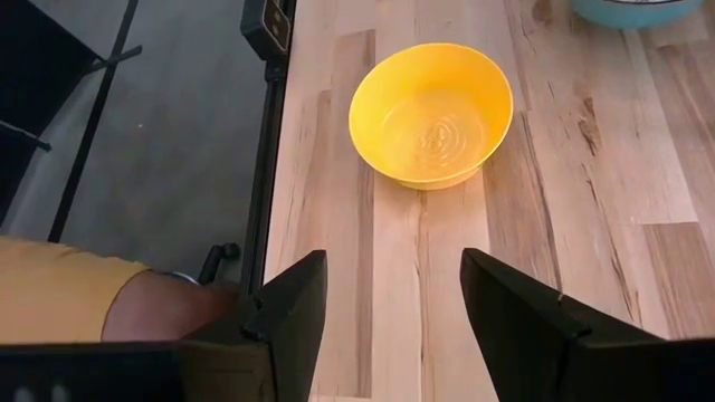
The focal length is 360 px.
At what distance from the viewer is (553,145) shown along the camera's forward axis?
0.279 m

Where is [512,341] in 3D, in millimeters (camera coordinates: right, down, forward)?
(31, 29, 76)

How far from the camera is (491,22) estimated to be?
1.101ft

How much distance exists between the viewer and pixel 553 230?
25.8cm

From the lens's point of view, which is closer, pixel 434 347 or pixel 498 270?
pixel 498 270

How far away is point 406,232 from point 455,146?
0.082 m

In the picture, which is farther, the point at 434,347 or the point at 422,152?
the point at 422,152

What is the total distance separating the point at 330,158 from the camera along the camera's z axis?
330mm

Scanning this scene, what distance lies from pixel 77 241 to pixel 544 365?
74.20 inches

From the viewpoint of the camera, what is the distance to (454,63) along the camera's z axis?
28.9 centimetres

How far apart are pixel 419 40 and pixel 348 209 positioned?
0.595ft

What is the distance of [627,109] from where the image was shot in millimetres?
274

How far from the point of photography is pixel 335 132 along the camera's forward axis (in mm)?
338

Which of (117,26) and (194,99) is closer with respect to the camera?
(194,99)

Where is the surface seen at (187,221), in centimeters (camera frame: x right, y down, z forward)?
(-67.1, 7.5, 137.4)

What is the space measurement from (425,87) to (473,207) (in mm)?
113

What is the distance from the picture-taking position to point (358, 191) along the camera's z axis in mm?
311
